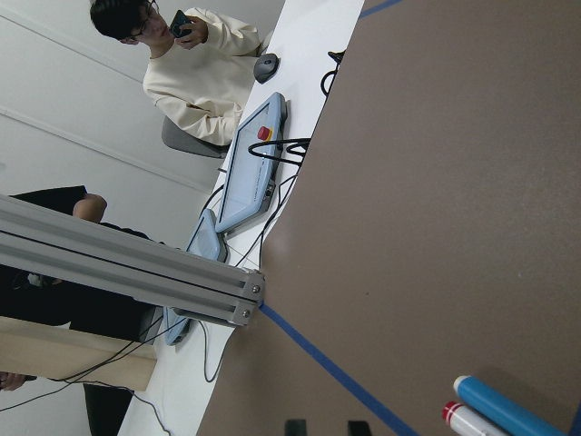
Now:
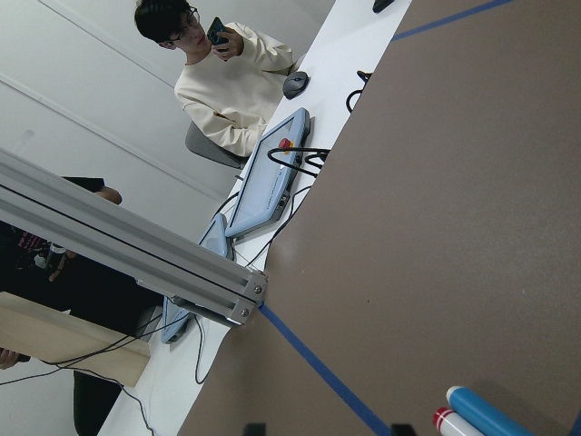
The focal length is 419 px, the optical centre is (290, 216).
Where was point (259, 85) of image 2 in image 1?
[229, 71]
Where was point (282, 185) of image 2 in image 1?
[267, 175]
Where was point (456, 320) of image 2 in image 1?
[456, 307]
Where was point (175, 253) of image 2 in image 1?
[168, 266]
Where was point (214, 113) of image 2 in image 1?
[187, 105]
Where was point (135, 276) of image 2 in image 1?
[132, 294]
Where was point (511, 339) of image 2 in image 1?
[512, 323]
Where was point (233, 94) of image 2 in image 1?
[204, 82]
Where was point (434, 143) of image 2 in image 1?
[414, 125]
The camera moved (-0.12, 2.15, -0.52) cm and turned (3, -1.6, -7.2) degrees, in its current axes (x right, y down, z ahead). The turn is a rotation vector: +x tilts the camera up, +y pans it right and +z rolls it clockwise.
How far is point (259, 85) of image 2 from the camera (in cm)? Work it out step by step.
Match in image 1: (229, 71)
Lens distortion: small
Without the rotation = (229, 71) rotated by (-3, 1.6, 7.2) degrees = (259, 90)
Shift in y = 90 - 85 = 5 px, too small to triangulate
Estimated depth ≈ 173.2 cm
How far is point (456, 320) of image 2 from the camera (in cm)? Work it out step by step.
Match in image 1: (456, 307)
Lens distortion: small
Without the rotation = (456, 307) rotated by (-3, 1.6, 7.2) degrees = (458, 353)
Shift in y = 353 - 320 = 33 px
Pixels from centre = 353 - 216 = 137 px
Depth = (focal length × move down - pixels from centre × move ahead) / shift = (419 × 2.15 - 137 × (-0.52)) / 33 = (900.85 - (-71.24)) / 33 = 972.09 / 33 = 29.5 cm
